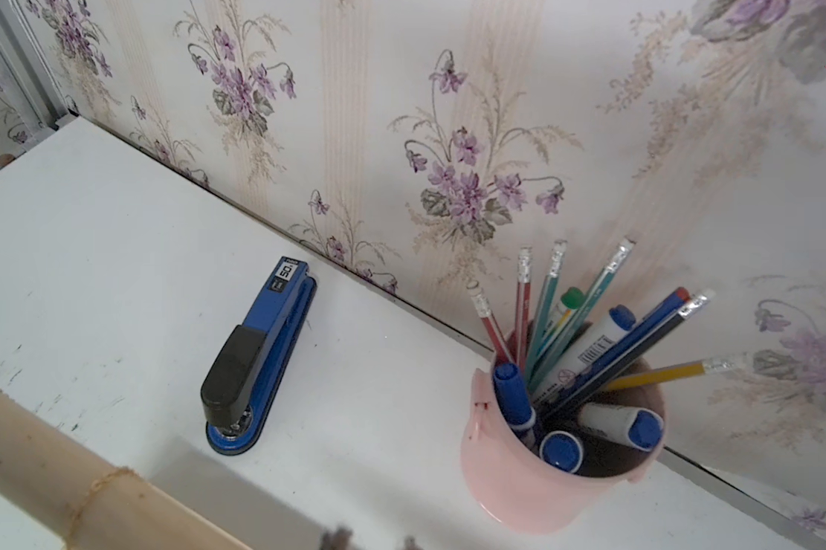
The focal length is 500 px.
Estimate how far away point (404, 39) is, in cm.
30.5
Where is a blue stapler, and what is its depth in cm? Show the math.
Position in the image: (245, 376)
Endpoints: (215, 449), (290, 258)
Size in the image = sqrt((290 - 215)**2 + (449 - 258)**2) = 205 px
Actual size ~ 15.2 cm
Depth = focal length * actual size / size in the image = 500 * 15.2 / 205 = 37.1 cm
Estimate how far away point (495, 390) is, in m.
0.28
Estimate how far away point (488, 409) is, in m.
0.28
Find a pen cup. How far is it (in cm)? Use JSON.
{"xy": [528, 493], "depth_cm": 28.6}
